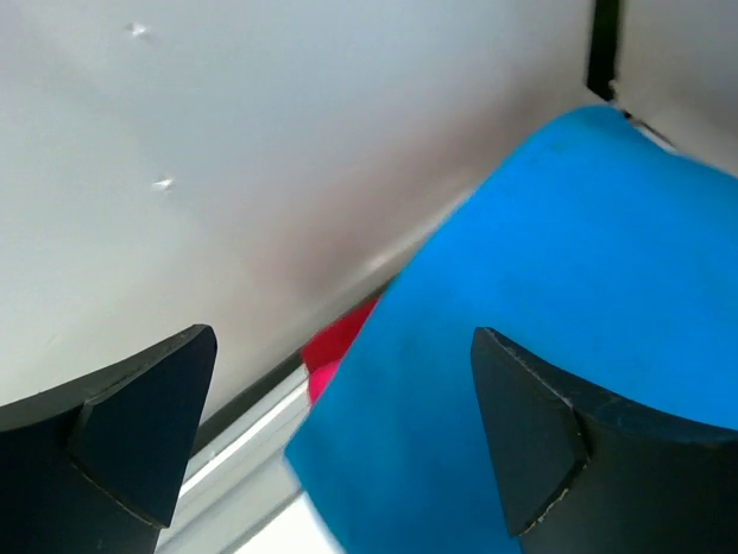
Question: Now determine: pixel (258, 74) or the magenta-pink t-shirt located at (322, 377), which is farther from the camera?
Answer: the magenta-pink t-shirt located at (322, 377)

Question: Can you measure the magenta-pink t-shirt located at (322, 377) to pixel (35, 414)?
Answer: 0.174 m

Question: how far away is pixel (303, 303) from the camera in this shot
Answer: 0.297 m

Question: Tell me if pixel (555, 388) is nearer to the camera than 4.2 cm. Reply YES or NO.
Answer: NO

